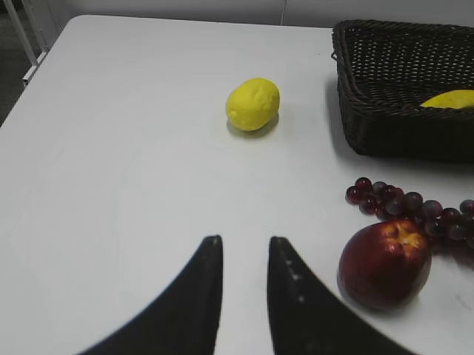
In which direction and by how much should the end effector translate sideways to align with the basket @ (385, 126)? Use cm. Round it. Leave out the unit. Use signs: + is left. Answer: -15
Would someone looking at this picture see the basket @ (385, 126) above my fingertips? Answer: yes
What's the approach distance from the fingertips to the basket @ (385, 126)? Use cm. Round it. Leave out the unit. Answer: 28
